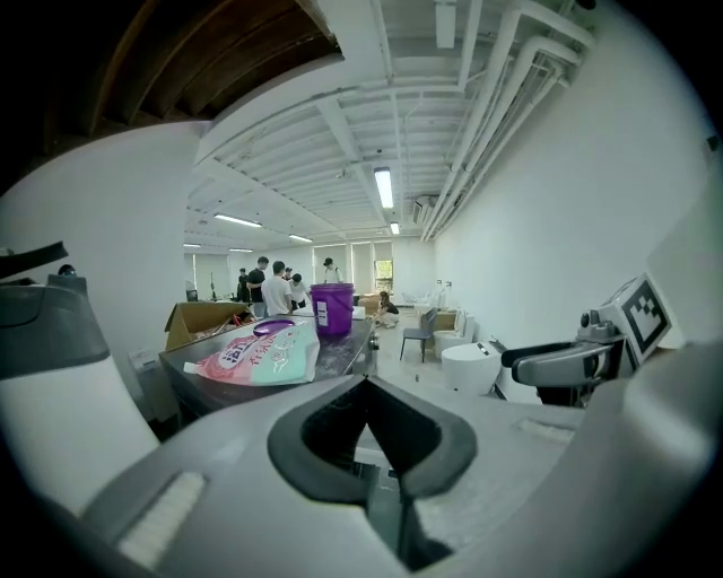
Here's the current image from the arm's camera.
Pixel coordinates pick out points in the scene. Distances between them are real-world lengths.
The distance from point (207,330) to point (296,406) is 1.101 m.
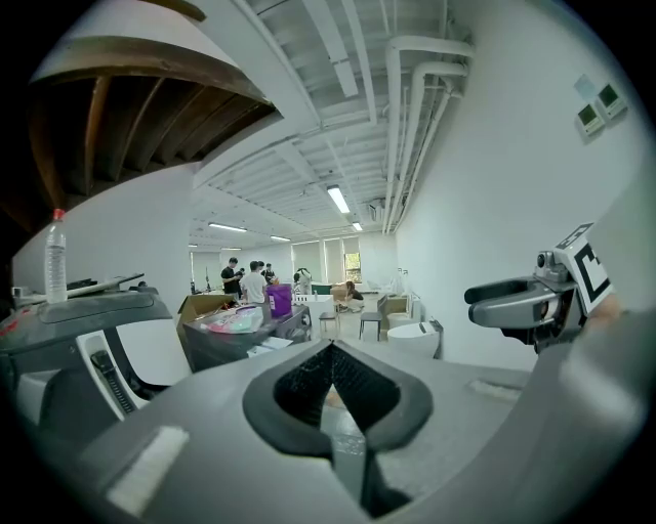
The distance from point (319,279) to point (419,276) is 2.614 m.
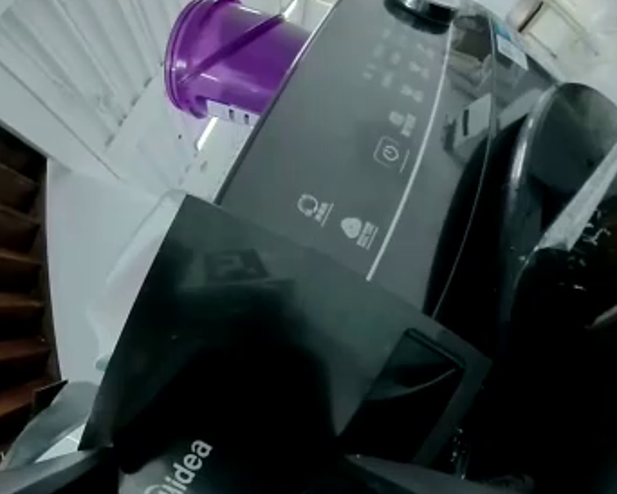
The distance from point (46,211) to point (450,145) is 1.927 m.
